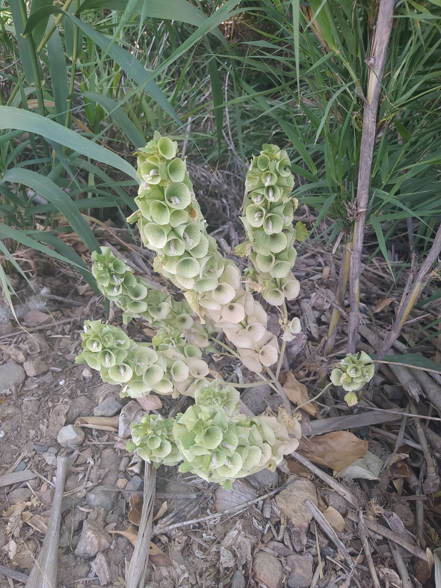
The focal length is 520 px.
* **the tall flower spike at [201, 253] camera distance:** 507 mm
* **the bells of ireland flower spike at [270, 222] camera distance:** 534 mm
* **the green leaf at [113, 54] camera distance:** 623 mm
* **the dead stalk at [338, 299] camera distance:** 762 mm
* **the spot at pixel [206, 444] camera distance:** 477 mm
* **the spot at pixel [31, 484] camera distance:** 707 mm
